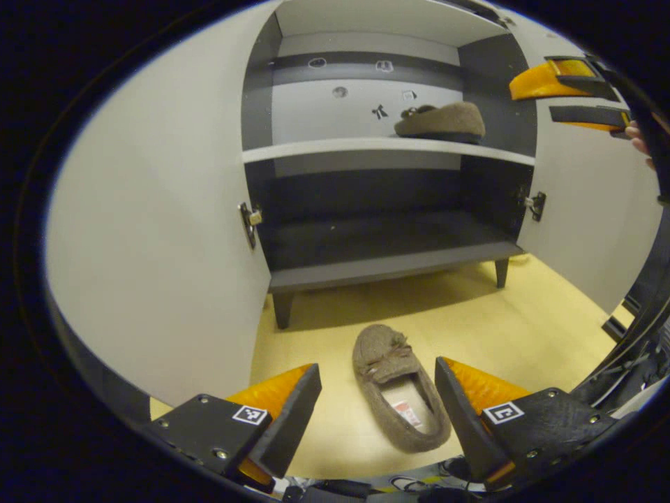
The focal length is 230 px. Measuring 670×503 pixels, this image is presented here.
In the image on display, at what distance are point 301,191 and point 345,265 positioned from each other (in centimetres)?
24.0

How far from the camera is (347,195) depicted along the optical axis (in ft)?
1.552

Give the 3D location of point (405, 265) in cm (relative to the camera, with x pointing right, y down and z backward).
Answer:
(9.5, 2.1, -29.3)

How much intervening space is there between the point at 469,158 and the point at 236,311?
0.548m

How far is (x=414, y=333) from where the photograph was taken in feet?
0.980

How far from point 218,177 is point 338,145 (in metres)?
0.128

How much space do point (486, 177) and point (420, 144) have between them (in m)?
0.279

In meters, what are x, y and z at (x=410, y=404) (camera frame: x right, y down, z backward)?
(0.080, 0.209, -0.197)

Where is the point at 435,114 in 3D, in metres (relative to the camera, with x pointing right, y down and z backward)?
(0.135, -0.230, -0.243)

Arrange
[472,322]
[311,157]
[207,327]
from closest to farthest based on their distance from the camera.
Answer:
[207,327] < [472,322] < [311,157]

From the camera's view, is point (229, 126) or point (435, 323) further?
point (435, 323)

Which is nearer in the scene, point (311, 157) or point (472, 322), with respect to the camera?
point (472, 322)

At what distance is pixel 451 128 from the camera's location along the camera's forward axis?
0.233m

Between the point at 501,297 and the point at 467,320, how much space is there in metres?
0.103

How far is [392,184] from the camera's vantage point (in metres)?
0.461

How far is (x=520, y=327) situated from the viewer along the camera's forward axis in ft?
0.815

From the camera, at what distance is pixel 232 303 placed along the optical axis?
173 mm

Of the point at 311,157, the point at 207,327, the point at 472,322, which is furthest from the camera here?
the point at 311,157

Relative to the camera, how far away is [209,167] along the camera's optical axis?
0.144 metres

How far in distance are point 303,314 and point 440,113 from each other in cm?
42.5

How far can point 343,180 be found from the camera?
0.454 meters

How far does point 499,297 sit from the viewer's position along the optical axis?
1.046ft
